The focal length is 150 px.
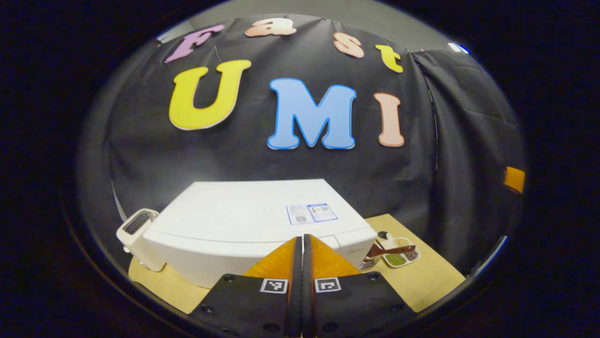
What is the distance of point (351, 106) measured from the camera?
54.1 cm

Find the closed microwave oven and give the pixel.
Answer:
[253,225]

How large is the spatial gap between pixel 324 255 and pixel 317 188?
29.0 centimetres

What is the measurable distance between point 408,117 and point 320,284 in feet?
2.912

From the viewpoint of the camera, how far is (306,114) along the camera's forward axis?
51.5cm

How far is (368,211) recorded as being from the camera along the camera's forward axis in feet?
2.254

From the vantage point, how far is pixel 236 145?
484mm

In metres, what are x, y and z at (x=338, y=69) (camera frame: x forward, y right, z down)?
(0.486, 0.162, -0.499)

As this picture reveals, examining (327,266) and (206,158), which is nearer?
(327,266)

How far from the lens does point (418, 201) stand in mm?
700

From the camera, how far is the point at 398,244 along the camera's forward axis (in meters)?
0.438

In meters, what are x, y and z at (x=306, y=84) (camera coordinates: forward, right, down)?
(0.485, 0.023, -0.384)

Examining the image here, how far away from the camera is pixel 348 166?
602mm

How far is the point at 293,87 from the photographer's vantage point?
0.477 meters

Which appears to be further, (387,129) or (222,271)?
(387,129)

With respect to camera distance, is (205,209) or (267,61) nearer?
(205,209)

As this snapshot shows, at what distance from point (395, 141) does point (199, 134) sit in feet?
2.787

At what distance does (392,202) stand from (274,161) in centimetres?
65.7
